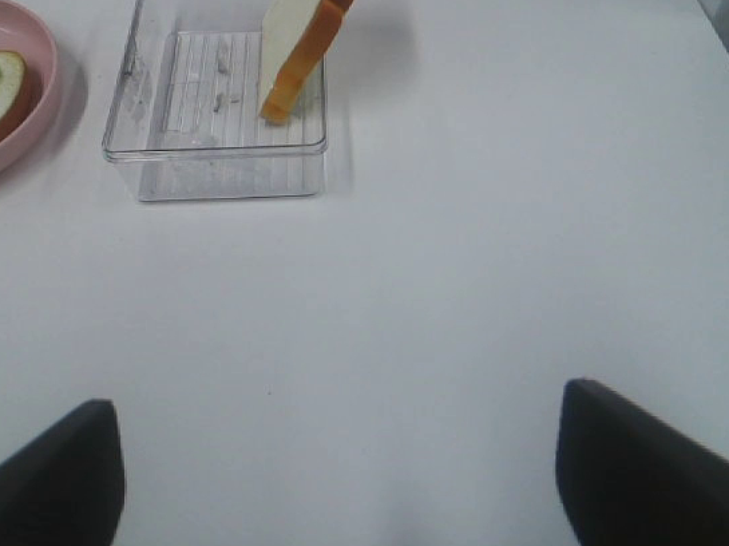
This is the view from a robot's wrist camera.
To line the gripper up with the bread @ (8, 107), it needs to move 21 cm left.
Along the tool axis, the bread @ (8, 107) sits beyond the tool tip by 36 cm.
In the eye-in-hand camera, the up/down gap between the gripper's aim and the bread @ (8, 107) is 1 cm up.
